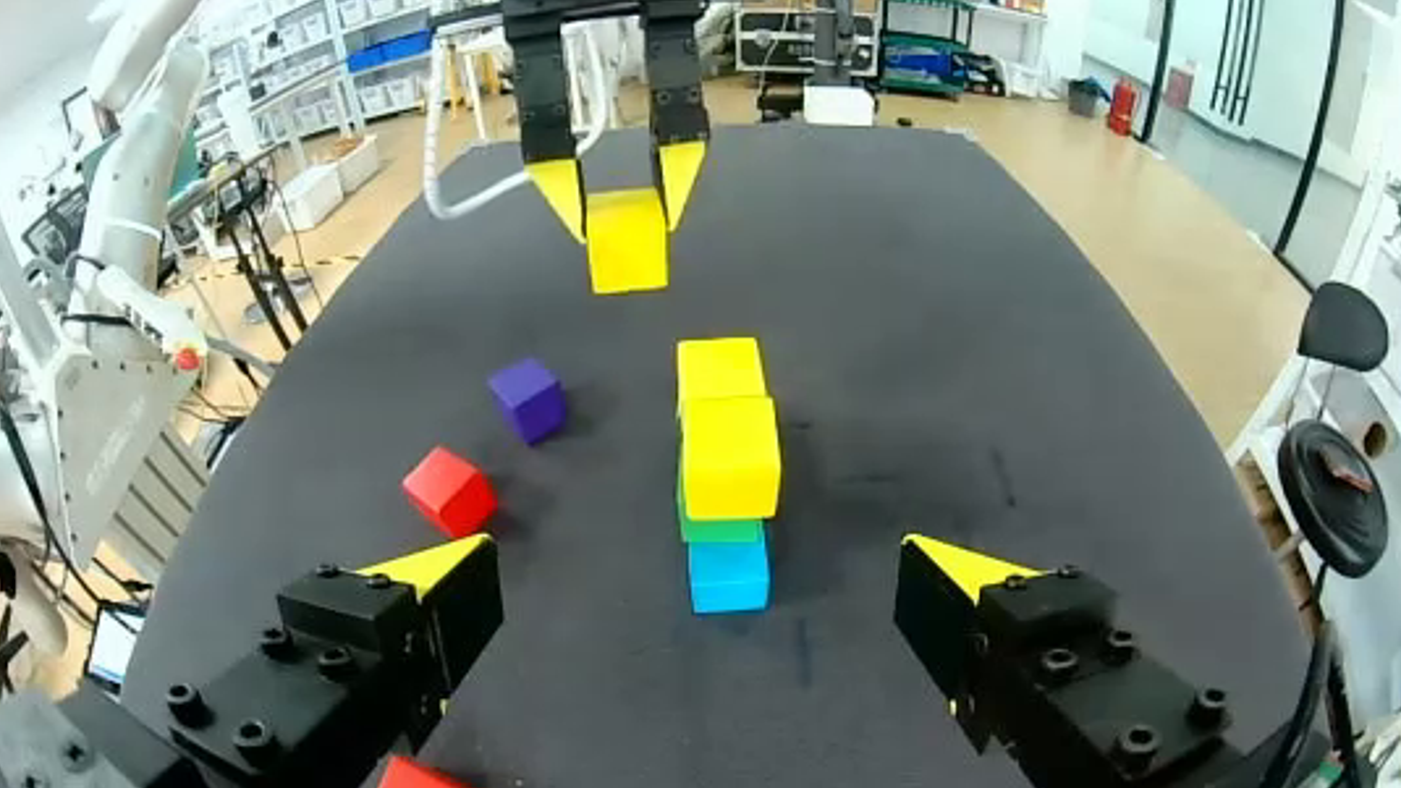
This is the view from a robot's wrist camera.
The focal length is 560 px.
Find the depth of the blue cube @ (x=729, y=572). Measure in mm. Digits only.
200
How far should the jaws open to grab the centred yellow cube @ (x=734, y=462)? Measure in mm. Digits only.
30
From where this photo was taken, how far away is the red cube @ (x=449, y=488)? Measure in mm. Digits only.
228
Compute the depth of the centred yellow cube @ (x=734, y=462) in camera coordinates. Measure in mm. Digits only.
167
